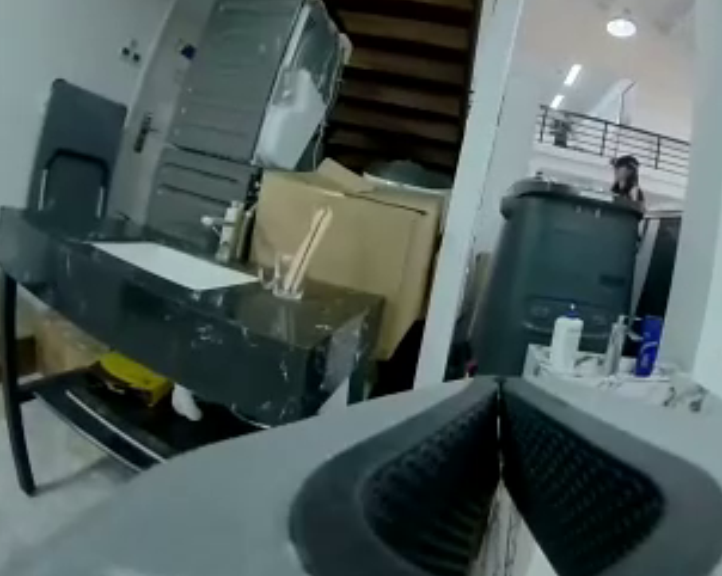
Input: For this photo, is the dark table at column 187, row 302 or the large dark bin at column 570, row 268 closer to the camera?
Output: Pretty sure it's the dark table.
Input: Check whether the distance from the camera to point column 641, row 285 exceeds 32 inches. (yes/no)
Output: Yes
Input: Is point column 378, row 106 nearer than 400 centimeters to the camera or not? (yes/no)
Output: Yes
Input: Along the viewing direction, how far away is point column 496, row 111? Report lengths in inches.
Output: 42.5 inches or so.
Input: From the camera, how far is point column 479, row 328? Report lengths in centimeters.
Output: Somewhere near 143.0 centimeters.
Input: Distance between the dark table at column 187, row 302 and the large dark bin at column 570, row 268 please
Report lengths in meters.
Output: Around 1.146 meters, point to point.
